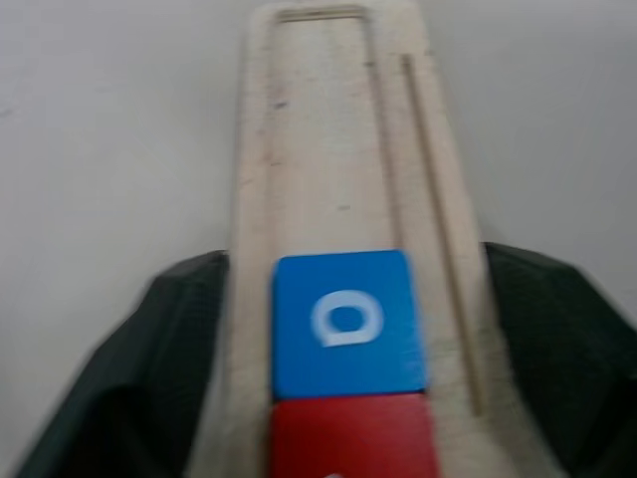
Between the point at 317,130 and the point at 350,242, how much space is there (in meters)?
0.038

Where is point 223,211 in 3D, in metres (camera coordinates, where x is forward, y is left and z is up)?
(0.109, 0.027, 0.008)

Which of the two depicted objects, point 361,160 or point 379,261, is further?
point 361,160

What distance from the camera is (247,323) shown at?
0.090 meters

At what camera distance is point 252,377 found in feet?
0.277

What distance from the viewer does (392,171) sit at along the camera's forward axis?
0.356 feet

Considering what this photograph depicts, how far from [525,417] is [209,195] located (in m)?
0.093

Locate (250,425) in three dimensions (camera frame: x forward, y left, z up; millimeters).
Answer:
(80, 14, -38)

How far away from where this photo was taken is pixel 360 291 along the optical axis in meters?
0.088

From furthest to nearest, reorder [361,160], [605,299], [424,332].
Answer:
[361,160] > [424,332] > [605,299]

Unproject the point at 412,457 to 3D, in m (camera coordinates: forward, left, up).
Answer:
(0.073, -0.017, -0.041)

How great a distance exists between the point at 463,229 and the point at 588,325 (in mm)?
39

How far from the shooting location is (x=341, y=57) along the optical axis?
12.8 cm

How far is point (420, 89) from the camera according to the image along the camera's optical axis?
0.118 metres

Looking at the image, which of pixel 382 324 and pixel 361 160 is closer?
pixel 382 324

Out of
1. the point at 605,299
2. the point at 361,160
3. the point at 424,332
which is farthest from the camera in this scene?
the point at 361,160

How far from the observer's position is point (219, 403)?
8.9 centimetres

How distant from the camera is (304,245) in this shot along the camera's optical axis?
0.102 m

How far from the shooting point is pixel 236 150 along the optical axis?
0.383 feet

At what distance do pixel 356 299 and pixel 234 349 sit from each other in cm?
2.9

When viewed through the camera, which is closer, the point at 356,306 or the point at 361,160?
the point at 356,306

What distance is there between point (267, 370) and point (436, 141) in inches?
2.95

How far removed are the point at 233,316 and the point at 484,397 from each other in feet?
0.187
